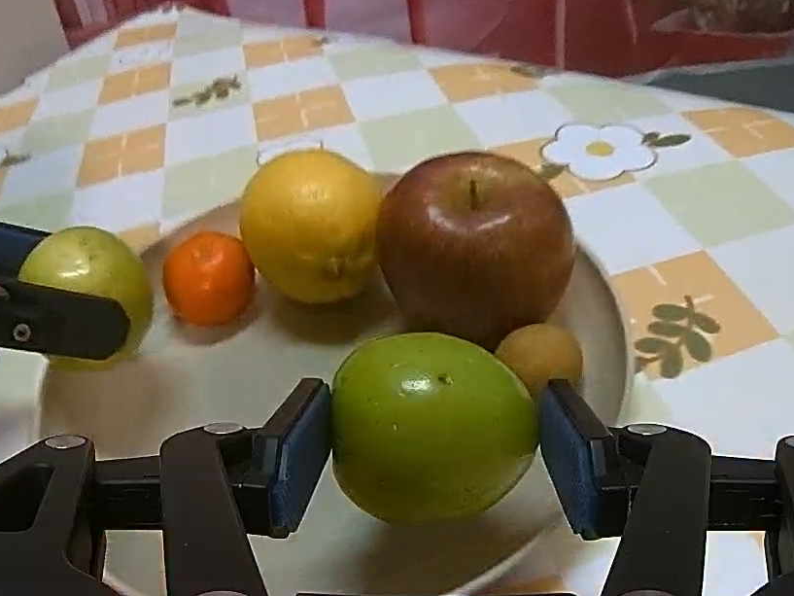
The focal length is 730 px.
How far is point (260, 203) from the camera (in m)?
0.254
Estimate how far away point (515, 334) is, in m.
0.219
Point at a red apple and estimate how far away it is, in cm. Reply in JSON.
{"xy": [477, 251], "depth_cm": 21.8}
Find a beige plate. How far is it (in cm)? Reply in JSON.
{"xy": [186, 378], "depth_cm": 24.9}
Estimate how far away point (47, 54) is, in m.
1.071
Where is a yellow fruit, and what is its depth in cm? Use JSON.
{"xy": [310, 207], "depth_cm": 24.6}
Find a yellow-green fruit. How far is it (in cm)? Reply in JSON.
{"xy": [78, 260], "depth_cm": 20.5}
